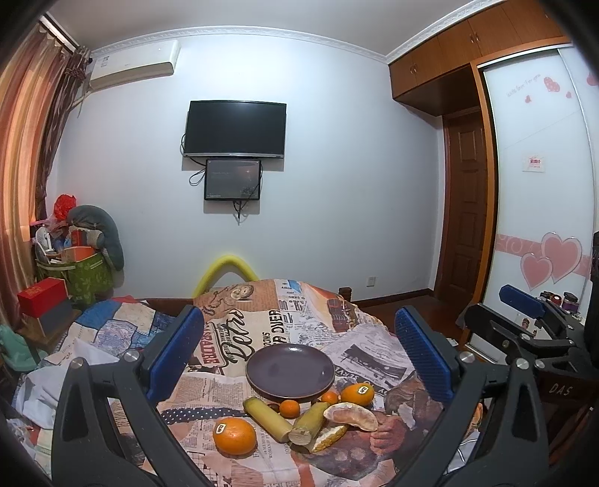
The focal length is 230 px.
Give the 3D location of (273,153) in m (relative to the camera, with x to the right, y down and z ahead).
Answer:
(-0.191, -0.635, 1.560)

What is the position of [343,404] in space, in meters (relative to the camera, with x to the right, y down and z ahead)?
(0.072, 0.271, 0.309)

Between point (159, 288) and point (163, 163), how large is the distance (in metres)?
0.948

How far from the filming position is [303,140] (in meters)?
1.667

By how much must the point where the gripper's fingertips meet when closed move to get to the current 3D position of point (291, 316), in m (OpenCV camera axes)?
(-0.032, 0.221, 0.627)

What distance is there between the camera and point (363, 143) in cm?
181.0

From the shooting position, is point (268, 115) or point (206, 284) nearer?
point (268, 115)

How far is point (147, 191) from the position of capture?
140.2 cm

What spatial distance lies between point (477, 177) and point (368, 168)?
109.5 cm

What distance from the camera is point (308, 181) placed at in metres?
1.738

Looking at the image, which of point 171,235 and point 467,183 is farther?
point 467,183

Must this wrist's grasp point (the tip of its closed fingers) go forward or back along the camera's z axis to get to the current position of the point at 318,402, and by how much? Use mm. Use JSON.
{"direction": "forward", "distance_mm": 208}

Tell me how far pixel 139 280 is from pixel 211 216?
0.796 m

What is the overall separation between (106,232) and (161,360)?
1.779 meters

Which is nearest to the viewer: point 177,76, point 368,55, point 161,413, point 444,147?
point 161,413

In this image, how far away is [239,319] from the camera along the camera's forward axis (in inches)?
27.18

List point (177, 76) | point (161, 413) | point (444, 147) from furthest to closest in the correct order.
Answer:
point (444, 147)
point (177, 76)
point (161, 413)

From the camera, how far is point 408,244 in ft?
6.983

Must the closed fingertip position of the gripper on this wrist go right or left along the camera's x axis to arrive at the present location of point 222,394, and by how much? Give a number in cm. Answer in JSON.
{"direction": "left", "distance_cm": 15.4}

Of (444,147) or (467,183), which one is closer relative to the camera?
(467,183)

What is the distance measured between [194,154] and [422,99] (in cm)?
206.7

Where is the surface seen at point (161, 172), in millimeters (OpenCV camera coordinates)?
(-1018, -504, 1413)

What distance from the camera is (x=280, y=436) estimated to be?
26.0cm

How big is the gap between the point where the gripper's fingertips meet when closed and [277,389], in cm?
37.3

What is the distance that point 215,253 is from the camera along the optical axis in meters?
1.628

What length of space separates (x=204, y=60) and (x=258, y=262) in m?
1.739

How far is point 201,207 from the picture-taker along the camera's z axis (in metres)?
1.548
